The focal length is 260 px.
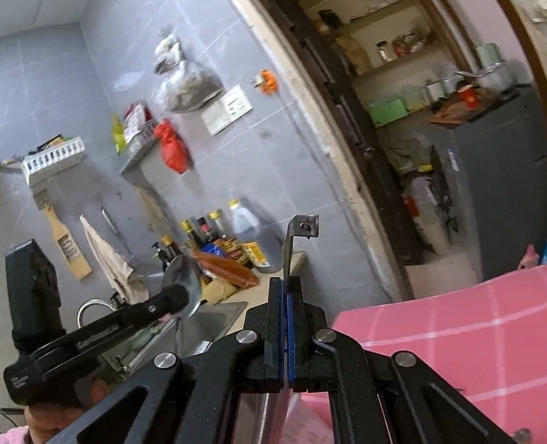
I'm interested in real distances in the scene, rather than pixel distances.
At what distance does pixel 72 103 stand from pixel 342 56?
1677mm

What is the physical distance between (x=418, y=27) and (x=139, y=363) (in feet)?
7.844

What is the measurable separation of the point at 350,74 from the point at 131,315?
6.227ft

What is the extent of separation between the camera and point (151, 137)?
82.2cm

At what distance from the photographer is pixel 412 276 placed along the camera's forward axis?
146.1cm

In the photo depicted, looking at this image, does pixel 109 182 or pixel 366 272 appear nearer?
pixel 366 272

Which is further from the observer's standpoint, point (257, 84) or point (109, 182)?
point (109, 182)

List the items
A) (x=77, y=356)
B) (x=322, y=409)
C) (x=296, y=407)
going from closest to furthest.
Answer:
1. (x=77, y=356)
2. (x=296, y=407)
3. (x=322, y=409)

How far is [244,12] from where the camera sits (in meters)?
0.548

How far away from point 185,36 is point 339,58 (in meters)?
1.272

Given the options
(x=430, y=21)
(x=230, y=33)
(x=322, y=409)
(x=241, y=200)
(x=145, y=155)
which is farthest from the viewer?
(x=430, y=21)

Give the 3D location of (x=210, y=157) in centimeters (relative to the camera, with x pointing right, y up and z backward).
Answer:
(-20.7, 21.2, -82.6)

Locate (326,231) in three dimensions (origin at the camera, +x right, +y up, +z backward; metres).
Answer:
(0.159, -0.029, -0.772)

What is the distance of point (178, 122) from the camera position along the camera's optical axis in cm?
81.6

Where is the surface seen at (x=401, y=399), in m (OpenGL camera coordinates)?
(0.034, -0.048, -0.051)

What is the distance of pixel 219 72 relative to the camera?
666 millimetres

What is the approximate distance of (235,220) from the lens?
0.809m

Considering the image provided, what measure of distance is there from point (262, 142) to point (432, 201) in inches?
46.91

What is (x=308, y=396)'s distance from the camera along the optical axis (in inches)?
13.34

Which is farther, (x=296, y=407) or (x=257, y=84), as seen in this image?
(x=257, y=84)

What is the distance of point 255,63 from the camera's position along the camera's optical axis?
2.013 feet

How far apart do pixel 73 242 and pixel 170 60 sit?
686 millimetres

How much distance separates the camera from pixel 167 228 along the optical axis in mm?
1028
